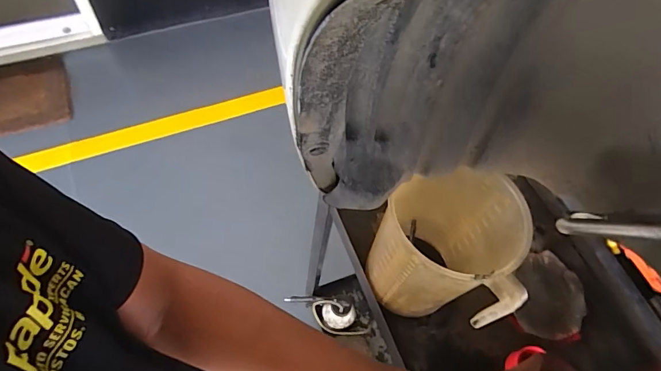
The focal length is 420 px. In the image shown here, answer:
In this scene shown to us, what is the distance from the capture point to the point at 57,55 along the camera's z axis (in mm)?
2001

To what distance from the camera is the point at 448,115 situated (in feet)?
1.309

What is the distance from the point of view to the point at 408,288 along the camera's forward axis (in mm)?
624

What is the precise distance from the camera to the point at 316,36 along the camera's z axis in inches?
6.12

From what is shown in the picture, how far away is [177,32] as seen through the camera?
212.9 cm

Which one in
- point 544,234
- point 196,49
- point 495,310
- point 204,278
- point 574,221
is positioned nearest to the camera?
point 574,221

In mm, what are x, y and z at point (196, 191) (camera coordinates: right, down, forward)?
(-682, 31, 2124)

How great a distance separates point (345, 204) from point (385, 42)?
0.179 metres

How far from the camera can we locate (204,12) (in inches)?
82.27

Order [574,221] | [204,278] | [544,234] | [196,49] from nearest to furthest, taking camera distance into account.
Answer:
[574,221]
[204,278]
[544,234]
[196,49]

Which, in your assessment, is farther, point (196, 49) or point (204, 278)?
point (196, 49)

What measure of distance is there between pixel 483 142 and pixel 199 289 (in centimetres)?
34.0

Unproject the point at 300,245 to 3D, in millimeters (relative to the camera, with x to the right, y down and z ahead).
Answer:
(-160, 318, 2206)

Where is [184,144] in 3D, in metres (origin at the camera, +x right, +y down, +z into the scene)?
(-0.724, -0.204, 2.062)

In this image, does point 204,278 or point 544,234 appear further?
point 544,234

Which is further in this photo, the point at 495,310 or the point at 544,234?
the point at 544,234

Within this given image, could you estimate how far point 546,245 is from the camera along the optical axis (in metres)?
0.873

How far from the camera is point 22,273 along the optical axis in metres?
0.250

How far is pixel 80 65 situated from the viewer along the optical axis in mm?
2069

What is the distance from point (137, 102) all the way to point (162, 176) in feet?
1.462

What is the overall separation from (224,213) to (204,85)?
69.2cm

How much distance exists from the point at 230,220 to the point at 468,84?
6.301 ft

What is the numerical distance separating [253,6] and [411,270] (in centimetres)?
193.1
